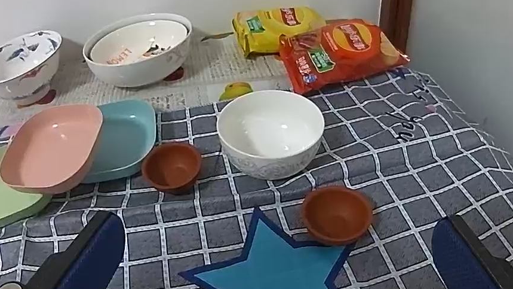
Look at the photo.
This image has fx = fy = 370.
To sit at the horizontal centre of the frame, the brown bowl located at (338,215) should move left.
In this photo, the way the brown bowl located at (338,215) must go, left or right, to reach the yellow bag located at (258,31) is left.
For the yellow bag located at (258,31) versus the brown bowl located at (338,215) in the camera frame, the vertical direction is up.
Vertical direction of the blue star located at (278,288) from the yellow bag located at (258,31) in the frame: down
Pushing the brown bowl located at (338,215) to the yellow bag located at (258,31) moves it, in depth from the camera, farther
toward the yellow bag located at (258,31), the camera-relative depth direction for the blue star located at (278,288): farther
